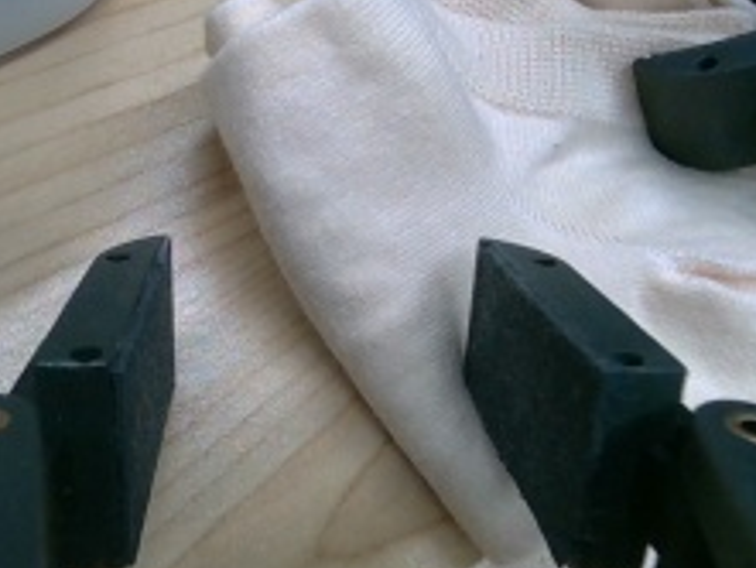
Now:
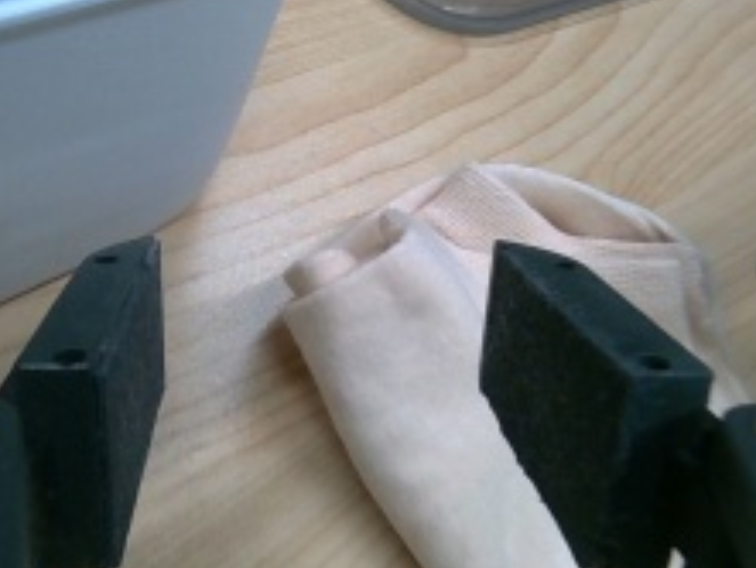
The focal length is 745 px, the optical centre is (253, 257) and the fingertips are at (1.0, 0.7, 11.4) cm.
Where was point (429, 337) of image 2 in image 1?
[384, 107]
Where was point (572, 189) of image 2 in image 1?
out of view
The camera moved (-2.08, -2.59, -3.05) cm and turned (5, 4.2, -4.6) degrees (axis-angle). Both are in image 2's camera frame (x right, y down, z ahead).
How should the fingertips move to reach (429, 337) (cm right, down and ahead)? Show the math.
Same point in image 1: (384, 107)
Lens distortion: small
With the camera's turn undone = (384, 107) rotated by (-5, -4.2, 4.6) degrees = (336, 183)
Disparity in y = 183 - 337 = -154 px
Pixels from centre = 183 - 257 = -74 px
Depth = (focal length * move down - pixels from centre * move ahead) / disparity = (745 * (-2.59) - (-74) * (-3.05)) / (-154) = (-1929.55 - 225.7) / (-154) = -2155.25 / (-154) = 14.0 cm
Right of the camera = (x - centre x) * depth / focal length = (429 - 253) * 14.0 / 745 = 3.3 cm
Down from the camera = (y - centre y) * depth / focal length = (337 - 257) * 14.0 / 745 = 1.5 cm
From the fingertips = (right, down, depth) - fingertips = (3.3, 1.5, 14.0) - (1.0, 0.7, 11.4) = (2.3, 0.8, 2.6) cm
Would closing now pinch that exact spot? no
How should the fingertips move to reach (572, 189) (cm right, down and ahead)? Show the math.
Same point in image 1: out of view, so can't triangulate
Depth ~ 18.0 cm
Right of the camera = (x - centre x) * depth / focal length = (572 - 253) * 18.0 / 745 = 7.7 cm
Down from the camera = (y - centre y) * depth / focal length = (189 - 257) * 18.0 / 745 = -1.6 cm
From the fingertips = (right, down, depth) - fingertips = (7.7, -1.6, 18.0) - (1.0, 0.7, 11.4) = (6.7, -2.3, 6.6) cm
Would closing now pinch that exact spot? no
